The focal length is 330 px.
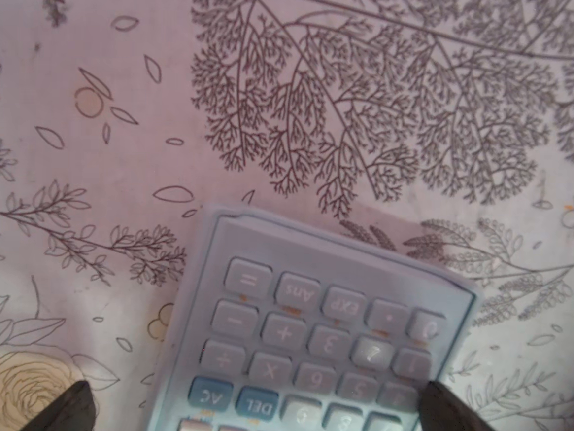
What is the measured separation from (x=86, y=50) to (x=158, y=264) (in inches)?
2.27

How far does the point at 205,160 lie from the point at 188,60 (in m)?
0.03

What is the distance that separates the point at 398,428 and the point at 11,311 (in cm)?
12.0

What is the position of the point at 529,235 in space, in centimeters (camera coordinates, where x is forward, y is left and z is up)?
(11.1, -7.6, -0.6)

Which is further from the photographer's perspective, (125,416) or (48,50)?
(125,416)

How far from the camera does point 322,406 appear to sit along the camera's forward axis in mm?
97

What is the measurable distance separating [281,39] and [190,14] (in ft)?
0.08

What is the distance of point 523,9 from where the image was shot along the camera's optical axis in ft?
0.31

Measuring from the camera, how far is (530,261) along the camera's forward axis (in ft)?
0.37

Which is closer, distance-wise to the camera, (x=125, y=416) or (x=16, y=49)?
(x=16, y=49)

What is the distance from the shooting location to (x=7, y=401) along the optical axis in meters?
0.10

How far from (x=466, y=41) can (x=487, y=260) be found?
0.06m

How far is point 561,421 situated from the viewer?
13.0cm

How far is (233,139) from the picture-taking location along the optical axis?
0.09 metres

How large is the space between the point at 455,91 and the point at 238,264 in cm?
7.6

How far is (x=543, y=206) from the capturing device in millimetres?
110

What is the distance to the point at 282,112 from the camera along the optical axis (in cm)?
9.2

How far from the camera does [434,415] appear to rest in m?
0.09

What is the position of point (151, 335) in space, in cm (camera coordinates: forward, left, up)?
(10.1, 4.3, -3.5)

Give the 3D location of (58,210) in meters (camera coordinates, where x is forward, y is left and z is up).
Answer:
(0.089, 0.066, 0.001)
